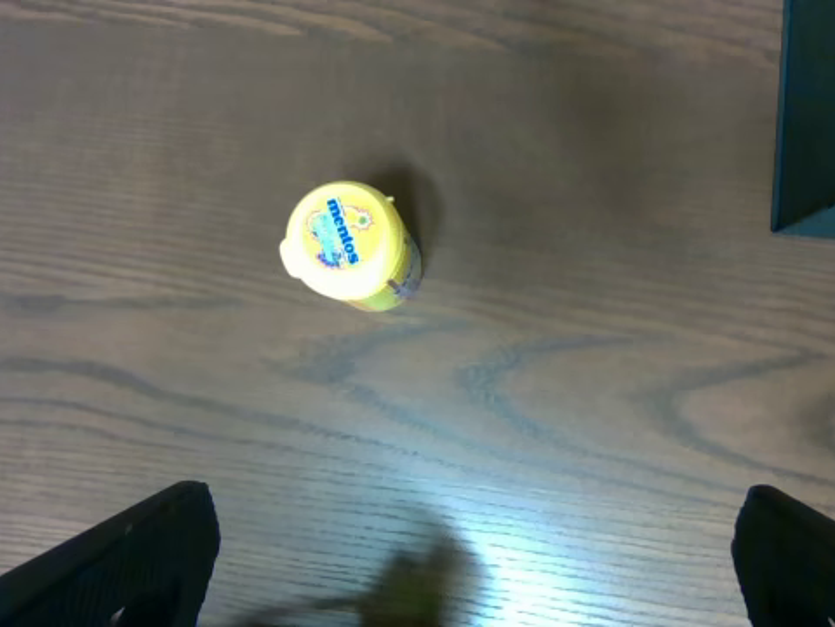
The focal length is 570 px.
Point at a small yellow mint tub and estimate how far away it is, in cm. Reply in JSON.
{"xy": [348, 246], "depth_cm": 26.2}
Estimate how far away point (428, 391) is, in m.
0.346
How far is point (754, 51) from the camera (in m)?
0.359
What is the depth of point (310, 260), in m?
0.262
